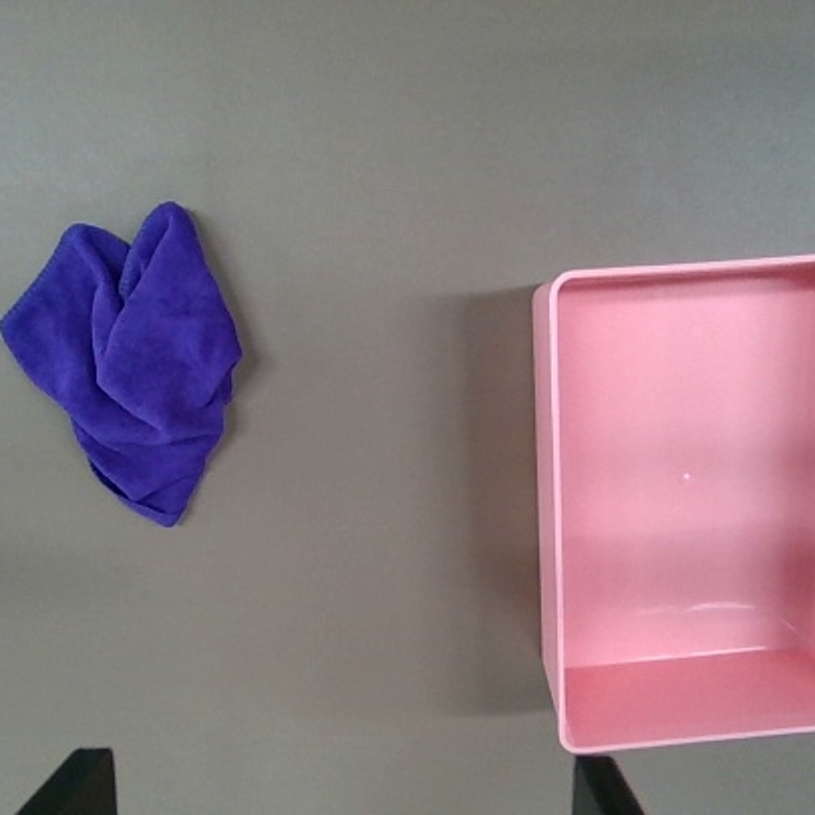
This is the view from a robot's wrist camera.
Query: After a 6 inches push forward along its pointing axis, is the end effector still shy of the cloth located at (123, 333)?
Result: Yes.
Query: From the jaws, how far left or right is the cloth?
Result: Left: 6.6 inches.
